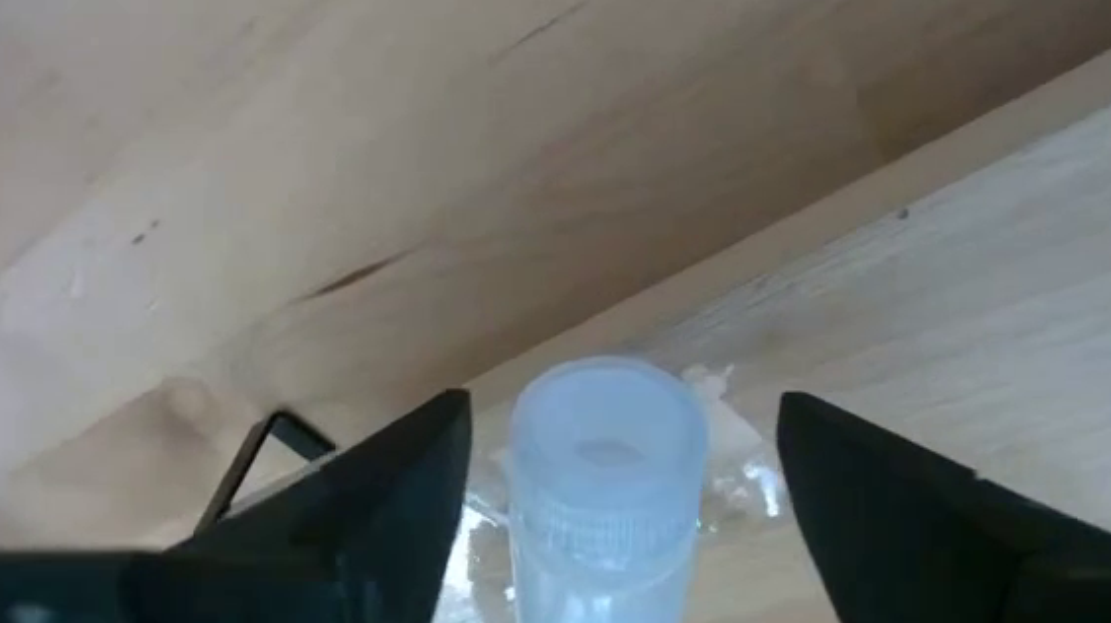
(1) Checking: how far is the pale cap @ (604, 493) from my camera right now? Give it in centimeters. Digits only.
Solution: 9.8
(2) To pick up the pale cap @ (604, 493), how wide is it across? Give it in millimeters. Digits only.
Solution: 31
